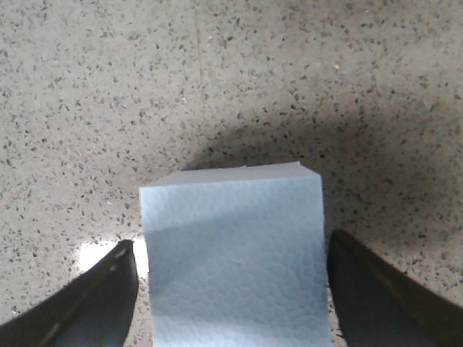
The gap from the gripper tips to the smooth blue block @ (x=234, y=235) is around 9 mm.
